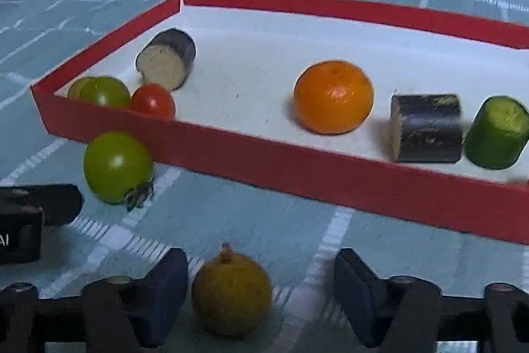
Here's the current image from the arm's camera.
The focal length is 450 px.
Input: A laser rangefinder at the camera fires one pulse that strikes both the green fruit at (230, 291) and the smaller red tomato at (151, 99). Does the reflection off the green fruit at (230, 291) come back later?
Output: No.
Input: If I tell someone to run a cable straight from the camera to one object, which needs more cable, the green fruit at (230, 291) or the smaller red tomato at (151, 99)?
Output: The smaller red tomato.
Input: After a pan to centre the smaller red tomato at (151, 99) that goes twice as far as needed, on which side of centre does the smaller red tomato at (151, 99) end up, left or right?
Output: Right.
